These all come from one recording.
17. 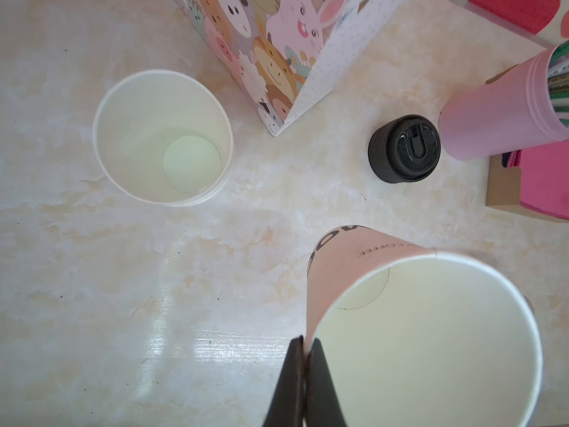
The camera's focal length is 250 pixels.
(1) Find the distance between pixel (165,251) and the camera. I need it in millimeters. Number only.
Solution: 329
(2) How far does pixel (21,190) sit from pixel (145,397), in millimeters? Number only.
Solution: 264
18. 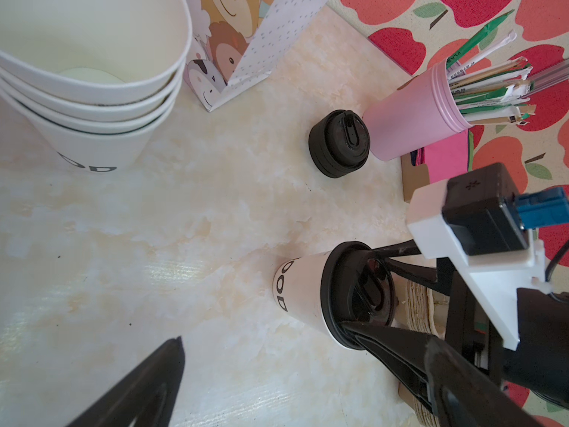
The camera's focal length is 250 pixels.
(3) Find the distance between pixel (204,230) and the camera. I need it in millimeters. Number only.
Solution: 278
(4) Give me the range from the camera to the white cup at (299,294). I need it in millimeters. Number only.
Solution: 248
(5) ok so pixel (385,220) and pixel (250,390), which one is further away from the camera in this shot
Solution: pixel (385,220)
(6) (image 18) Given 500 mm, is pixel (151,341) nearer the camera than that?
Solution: yep
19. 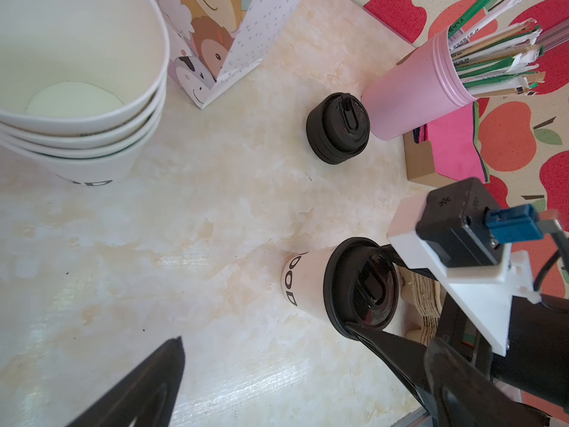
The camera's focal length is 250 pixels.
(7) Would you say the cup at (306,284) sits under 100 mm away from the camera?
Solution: nope
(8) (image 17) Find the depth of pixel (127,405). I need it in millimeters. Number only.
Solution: 322
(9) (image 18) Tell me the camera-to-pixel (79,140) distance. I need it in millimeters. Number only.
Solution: 152
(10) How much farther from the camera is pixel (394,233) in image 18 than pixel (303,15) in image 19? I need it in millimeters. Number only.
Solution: 62
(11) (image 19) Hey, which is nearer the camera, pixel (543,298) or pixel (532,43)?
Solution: pixel (543,298)
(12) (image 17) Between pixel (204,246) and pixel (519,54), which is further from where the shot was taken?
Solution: pixel (519,54)
